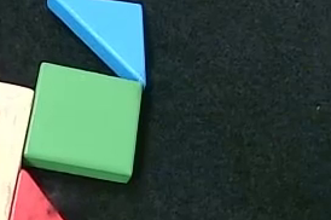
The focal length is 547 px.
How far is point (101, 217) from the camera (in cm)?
17.7
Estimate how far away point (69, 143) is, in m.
0.176
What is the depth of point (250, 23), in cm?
21.4
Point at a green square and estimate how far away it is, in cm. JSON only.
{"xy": [85, 123], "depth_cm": 17.9}
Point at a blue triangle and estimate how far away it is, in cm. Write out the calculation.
Location: (110, 29)
Edge pixels: (88, 48), (132, 3)
Span in the image = sqrt((132 - 88)**2 + (48 - 3)**2) = 63 px
True span ~ 2.3 cm
Distance = focal length * true span / span in the image = 547 * 2.3 / 63 = 20.0 cm
